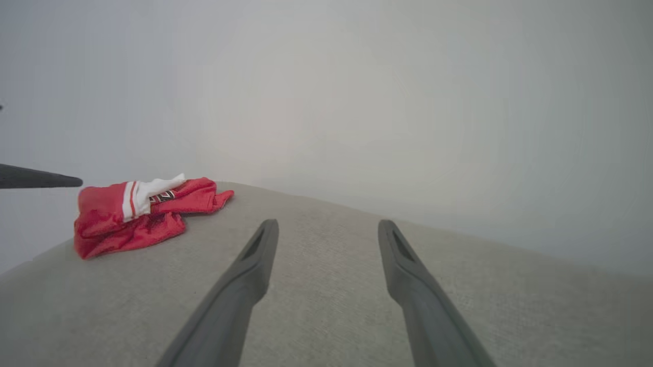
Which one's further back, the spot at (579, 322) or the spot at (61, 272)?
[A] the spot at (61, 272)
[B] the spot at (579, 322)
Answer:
[A] the spot at (61, 272)
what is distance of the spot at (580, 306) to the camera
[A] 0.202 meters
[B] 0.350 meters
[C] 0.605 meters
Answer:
[A] 0.202 meters
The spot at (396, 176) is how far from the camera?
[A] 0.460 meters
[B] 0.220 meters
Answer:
[A] 0.460 meters
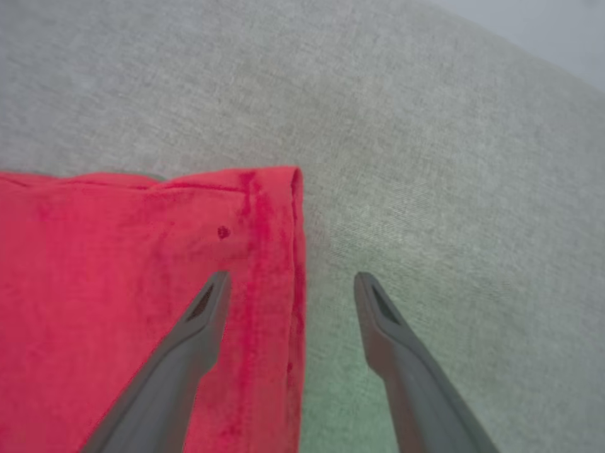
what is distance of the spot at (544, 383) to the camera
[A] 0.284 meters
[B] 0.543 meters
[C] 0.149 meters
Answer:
[C] 0.149 meters
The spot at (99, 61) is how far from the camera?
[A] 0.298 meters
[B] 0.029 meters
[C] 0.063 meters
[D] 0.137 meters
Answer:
[D] 0.137 meters
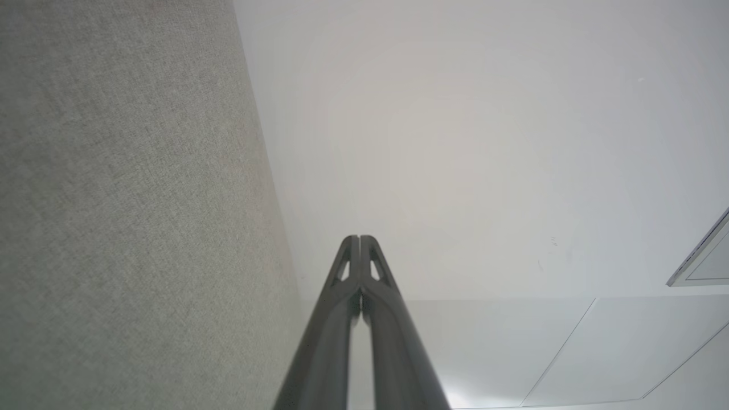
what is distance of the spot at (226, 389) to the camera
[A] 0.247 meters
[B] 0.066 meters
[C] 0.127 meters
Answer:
[A] 0.247 meters
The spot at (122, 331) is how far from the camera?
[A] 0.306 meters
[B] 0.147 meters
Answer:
[B] 0.147 meters
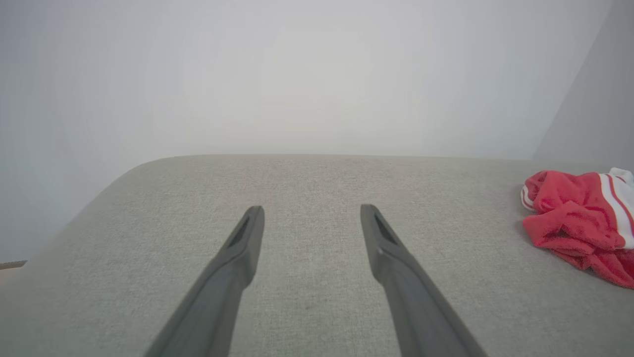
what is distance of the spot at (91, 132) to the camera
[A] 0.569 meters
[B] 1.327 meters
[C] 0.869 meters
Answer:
[A] 0.569 meters
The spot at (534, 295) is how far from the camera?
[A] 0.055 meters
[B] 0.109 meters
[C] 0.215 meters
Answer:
[C] 0.215 meters
